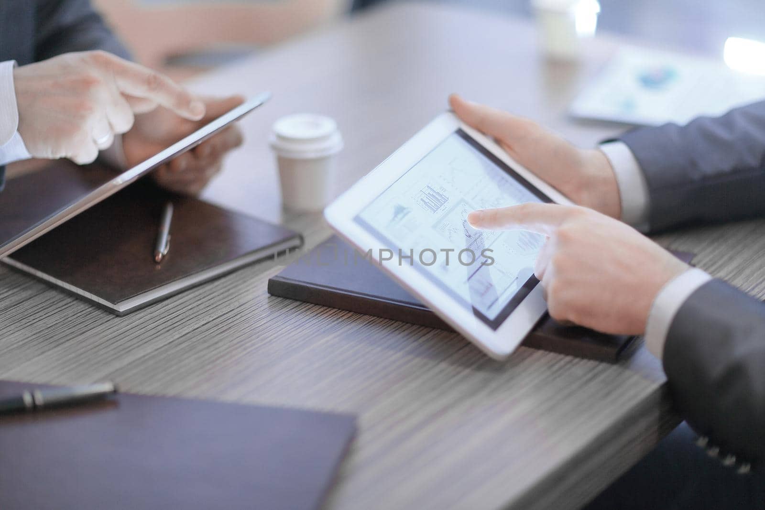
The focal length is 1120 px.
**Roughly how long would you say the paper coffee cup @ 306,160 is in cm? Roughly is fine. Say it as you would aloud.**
Ten centimetres.

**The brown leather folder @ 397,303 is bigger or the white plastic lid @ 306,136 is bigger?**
The brown leather folder.

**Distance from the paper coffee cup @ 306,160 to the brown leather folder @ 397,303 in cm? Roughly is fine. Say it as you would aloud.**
Twenty-five centimetres.

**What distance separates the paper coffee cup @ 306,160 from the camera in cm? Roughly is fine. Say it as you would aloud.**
One hundred nineteen centimetres.

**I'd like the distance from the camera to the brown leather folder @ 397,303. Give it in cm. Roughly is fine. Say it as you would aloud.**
One hundred one centimetres.

